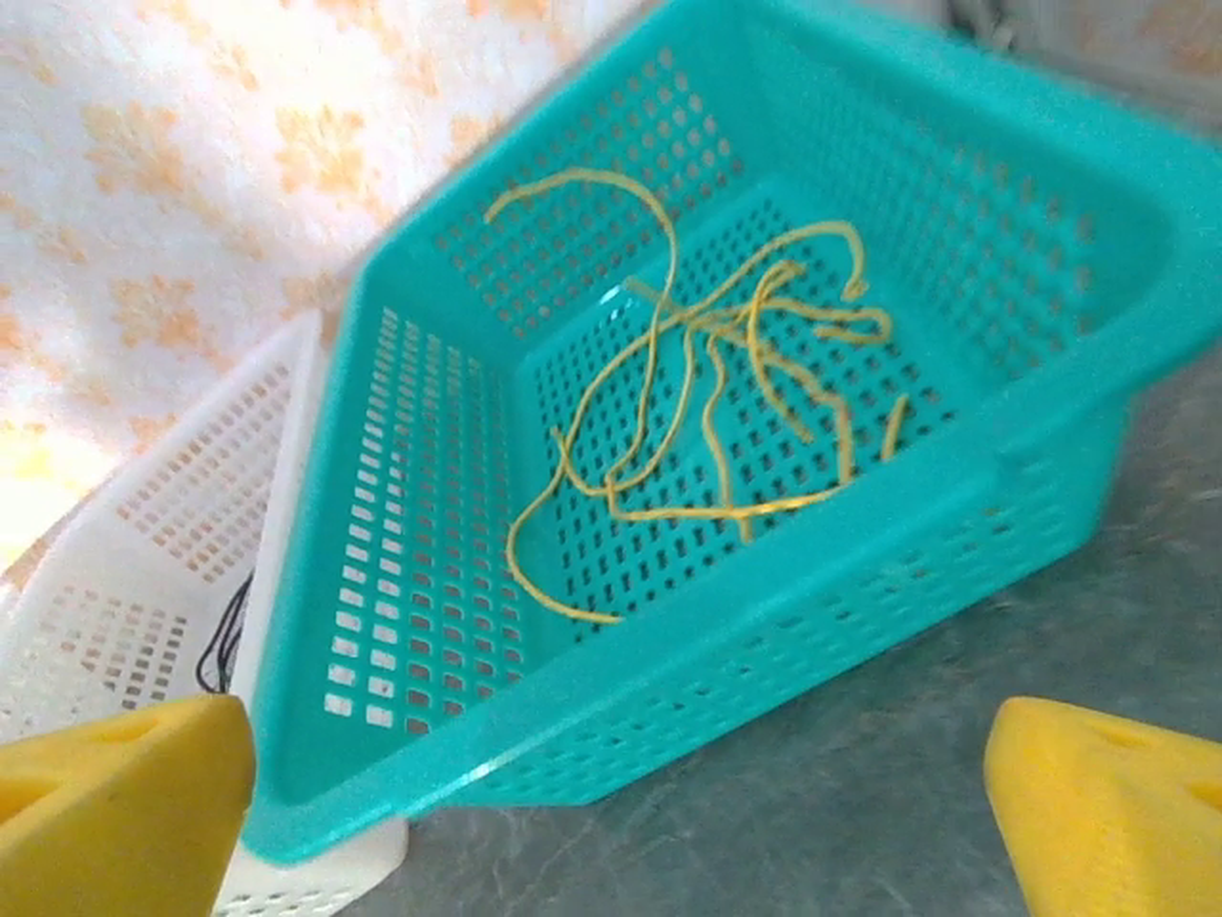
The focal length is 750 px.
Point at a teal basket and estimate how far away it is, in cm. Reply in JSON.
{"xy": [1041, 224], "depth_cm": 17.5}
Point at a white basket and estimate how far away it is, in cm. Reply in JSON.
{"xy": [107, 629], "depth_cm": 46.4}
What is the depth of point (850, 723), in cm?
21.9
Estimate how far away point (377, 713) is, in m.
0.23
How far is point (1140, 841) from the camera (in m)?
0.07
